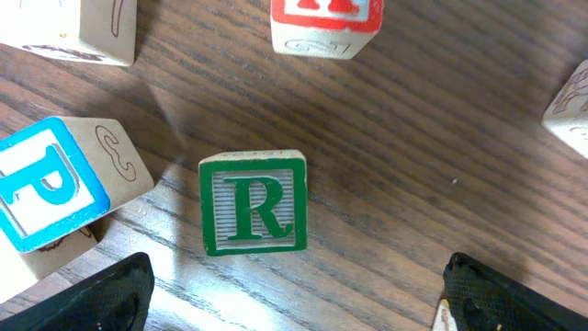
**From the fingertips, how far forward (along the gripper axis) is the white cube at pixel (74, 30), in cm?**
1.3 cm

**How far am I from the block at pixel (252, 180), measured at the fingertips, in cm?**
3.4 cm

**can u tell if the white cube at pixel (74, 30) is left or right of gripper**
left

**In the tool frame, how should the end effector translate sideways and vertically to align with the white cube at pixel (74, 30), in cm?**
left 5.6 cm and up 7.0 cm

